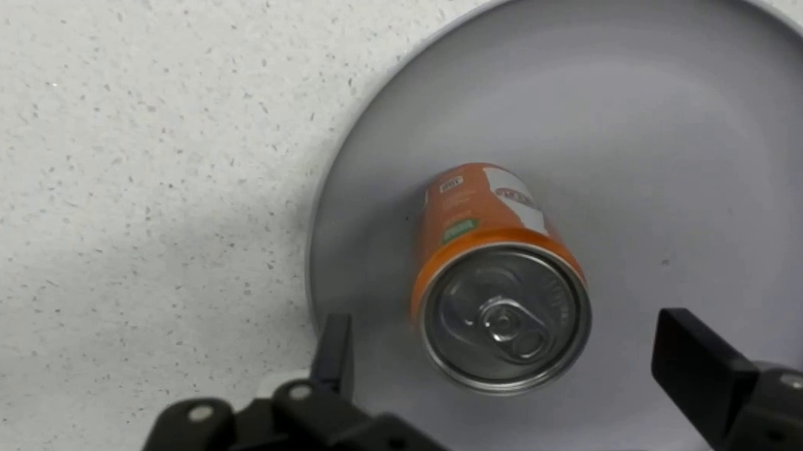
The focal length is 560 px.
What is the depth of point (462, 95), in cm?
24.6
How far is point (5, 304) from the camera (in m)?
0.29
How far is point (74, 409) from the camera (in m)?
0.32
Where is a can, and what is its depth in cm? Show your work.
Location: (501, 309)
Edge pixels: (419, 330), (558, 235)
Apparent span = √((558 − 419)² + (330 − 235)²) = 168 px
Real span ≈ 5.2 cm
Distance from the camera = focal length × real span ÷ apparent span = 560 × 5.2 ÷ 168 = 17.3 cm
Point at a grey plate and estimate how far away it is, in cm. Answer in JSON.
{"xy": [665, 110], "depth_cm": 24.8}
